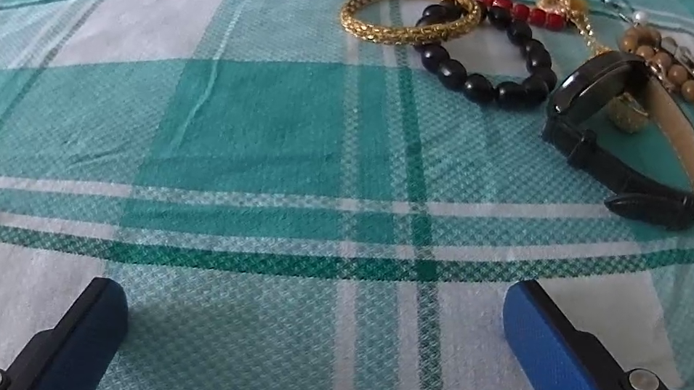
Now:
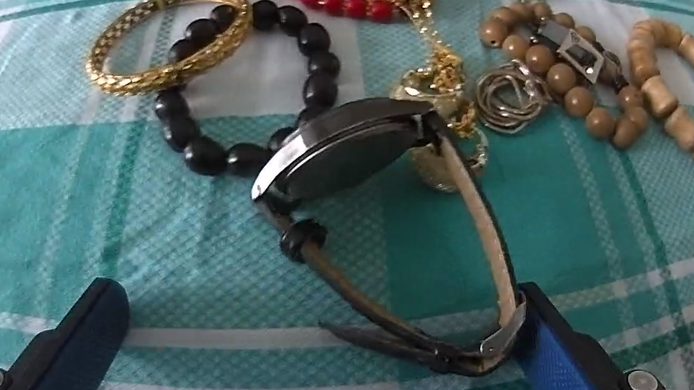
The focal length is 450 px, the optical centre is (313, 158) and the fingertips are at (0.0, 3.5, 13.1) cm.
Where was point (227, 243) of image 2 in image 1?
[504, 149]
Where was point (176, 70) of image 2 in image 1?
[446, 29]
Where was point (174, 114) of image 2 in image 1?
[445, 60]
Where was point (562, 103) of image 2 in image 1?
[679, 92]
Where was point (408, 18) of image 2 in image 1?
[575, 27]
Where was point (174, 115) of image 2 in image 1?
[444, 62]
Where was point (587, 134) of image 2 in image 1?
out of view
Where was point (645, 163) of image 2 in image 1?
out of view
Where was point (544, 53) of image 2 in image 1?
[665, 57]
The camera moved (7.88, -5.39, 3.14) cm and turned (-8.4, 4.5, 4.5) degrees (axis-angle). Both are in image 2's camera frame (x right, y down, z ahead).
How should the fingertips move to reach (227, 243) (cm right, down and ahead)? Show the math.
Same point in image 1: (504, 149)
Lens distortion: too large to triangulate
Depth ≈ 12.1 cm
Right of the camera = (x − centre x) × depth ÷ focal length = (227 − 313) × 12.1 ÷ 450 = -2.3 cm
Down from the camera = (y − centre y) × depth ÷ focal length = (243 − 158) × 12.1 ÷ 450 = 2.3 cm
From the fingertips = (right, down, depth) − fingertips = (-2.3, 2.3, 12.1) − (0.0, 3.5, 13.1) = (-2.3, -1.2, -1.0) cm
Between the fingers? maybe
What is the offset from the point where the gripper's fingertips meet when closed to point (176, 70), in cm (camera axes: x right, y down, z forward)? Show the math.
Same point in image 1: (446, 29)
Lens distortion: small
Without the rotation = (446, 29) rotated by (8.4, -4.5, -4.5) degrees = (401, -52)
Disparity in x = 401 − 176 = 225 px
Pixels from centre = 401 − 313 = 88 px
Depth = (focal length × move right − pixels from centre × move ahead) ÷ disparity = (450 × 7.88 − 88 × 3.14) ÷ 225 = (3546 − 276.32) ÷ 225 = 3269.68 ÷ 225 = 14.5 cm
Right of the camera ≈ -4.6 cm
Down from the camera ≈ -3.0 cm
From the fingertips = (right, down, depth) − fingertips = (-4.6, -3.0, 14.5) − (0.0, 3.5, 13.1) = (-4.6, -6.5, 1.4) cm
Between the fingers? no
